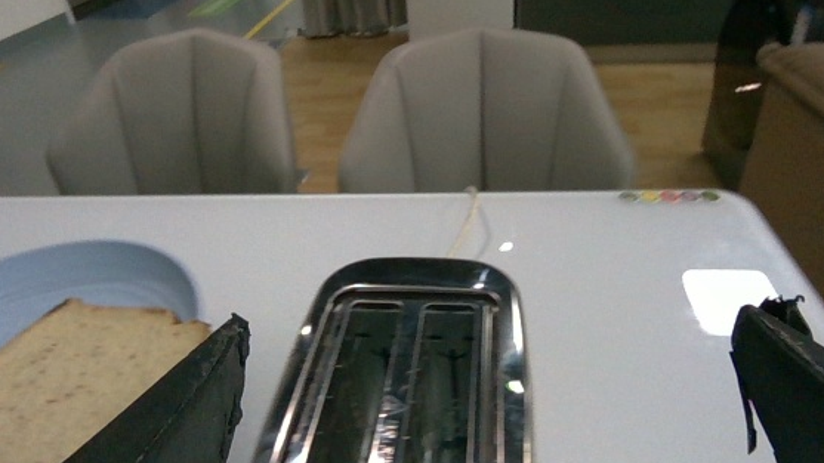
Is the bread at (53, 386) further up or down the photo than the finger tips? down
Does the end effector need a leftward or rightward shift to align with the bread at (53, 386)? left
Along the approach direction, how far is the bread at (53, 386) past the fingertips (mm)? about 104 millimetres
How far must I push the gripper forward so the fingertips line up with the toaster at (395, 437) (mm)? about 144 millimetres
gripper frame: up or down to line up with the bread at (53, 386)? down
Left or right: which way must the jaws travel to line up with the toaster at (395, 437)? left
